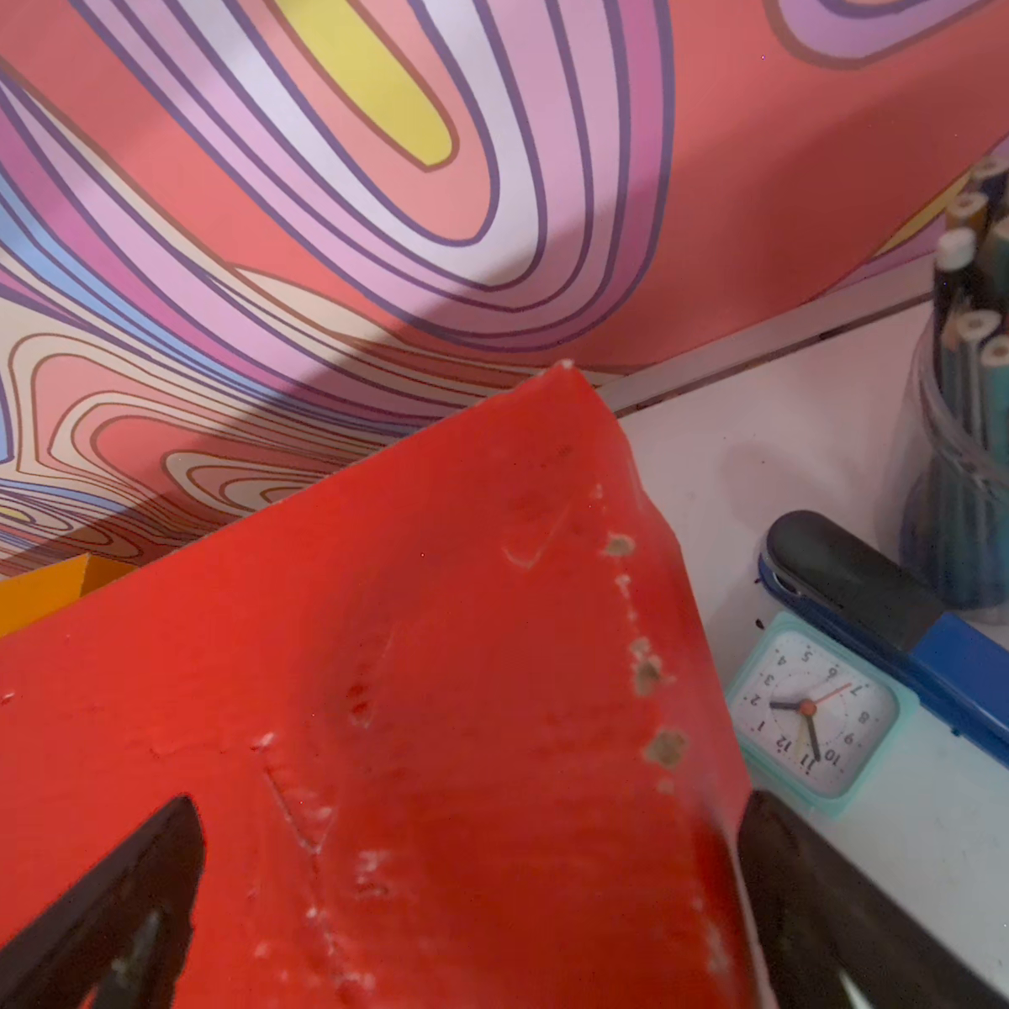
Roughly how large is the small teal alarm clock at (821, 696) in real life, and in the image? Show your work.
Physical size: about 6.2 cm
Opposite edges: (767, 775), (852, 652)
Apparent size = sqrt((852 - 767)^2 + (775 - 652)^2) = 150 px
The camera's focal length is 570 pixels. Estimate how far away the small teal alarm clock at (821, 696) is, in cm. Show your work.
Depth = focal length * physical size / apparent size = 570 * 6.2 / 150 = 23.6 cm
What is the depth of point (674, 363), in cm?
36.4
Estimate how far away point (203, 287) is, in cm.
30.2
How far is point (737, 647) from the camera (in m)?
0.292
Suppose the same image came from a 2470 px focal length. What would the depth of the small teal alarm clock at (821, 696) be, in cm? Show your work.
Depth = focal length * physical size / apparent size = 2470 * 6.2 / 150 = 102.1 cm
